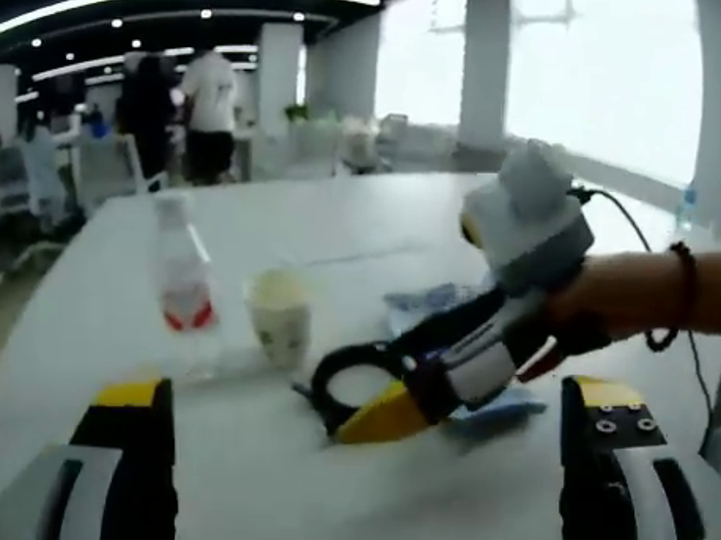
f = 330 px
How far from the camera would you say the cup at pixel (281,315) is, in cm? 27.1 cm
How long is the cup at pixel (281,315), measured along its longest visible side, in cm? 10.3 cm
